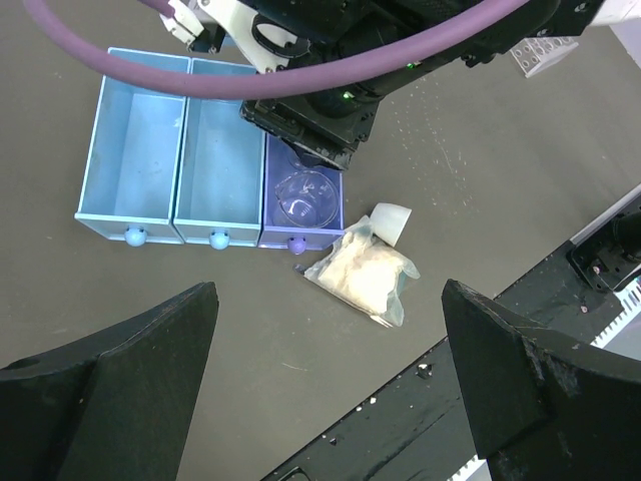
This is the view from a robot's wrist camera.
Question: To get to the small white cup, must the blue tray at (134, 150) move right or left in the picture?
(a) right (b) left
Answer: (a) right

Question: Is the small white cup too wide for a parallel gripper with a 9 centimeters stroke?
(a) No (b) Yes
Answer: (a) No

